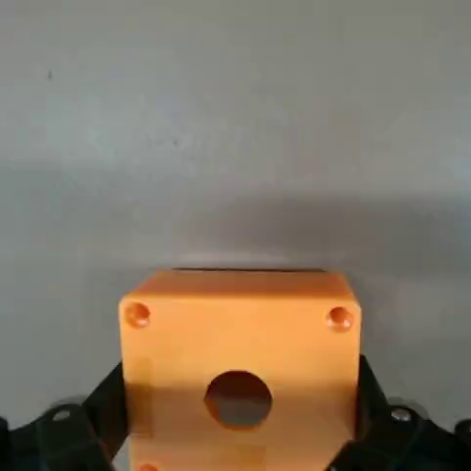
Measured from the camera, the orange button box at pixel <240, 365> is 119 mm away.
